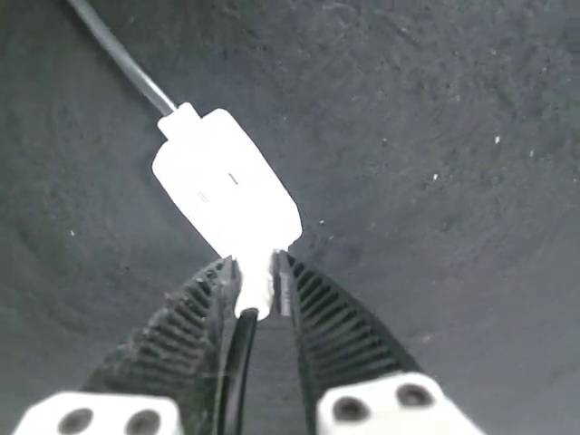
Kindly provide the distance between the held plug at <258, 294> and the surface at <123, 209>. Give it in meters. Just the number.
0.061
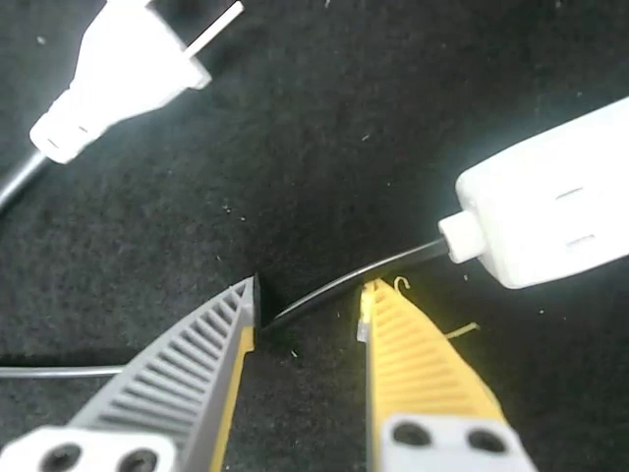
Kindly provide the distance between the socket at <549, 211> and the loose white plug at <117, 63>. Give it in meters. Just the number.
0.092
